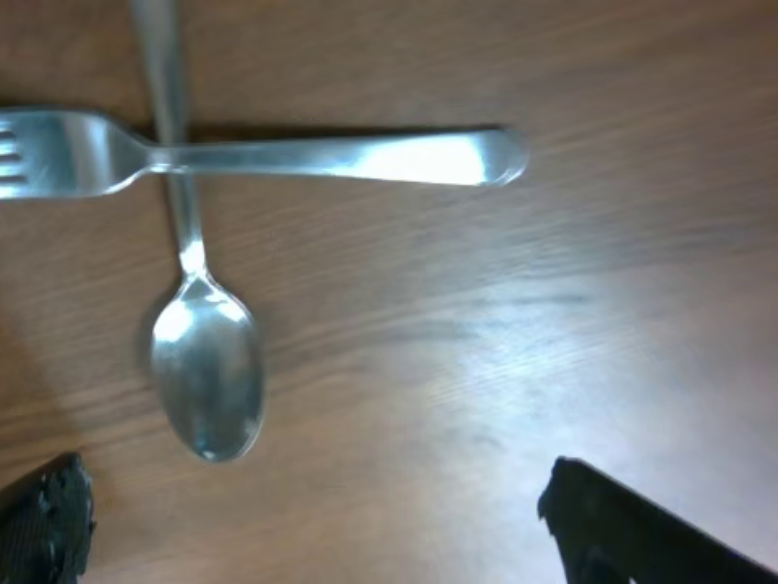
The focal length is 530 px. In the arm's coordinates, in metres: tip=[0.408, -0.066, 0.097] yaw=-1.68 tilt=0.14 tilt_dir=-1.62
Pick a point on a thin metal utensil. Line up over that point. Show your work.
Thin metal utensil: at (28, 153)
Where the gripper would land: (278, 271)
Offset right in the image ~ -0.075 m
Offset up in the image ~ 0.043 m
Image right, in the arm's axes = (cos(yaw), sin(yaw)) = (cos(-1.68), sin(-1.68)) = (-0.109, -0.994)
Image up, in the arm's axes = (-sin(yaw), cos(yaw)) = (0.994, -0.109)
Move = offset right * image right + offset up * image up = -0.075 * (-0.109, -0.994) + 0.043 * (0.994, -0.109) = (0.051, 0.070) m
Goal = tip + move = (0.408, -0.066) + (0.051, 0.070) = (0.459, 0.004) m
Length of the move = sqrt(0.051**2 + 0.070**2) = 0.087 m
Already lined up (within 0.02 m)? 0.087 >= 0.02, so no
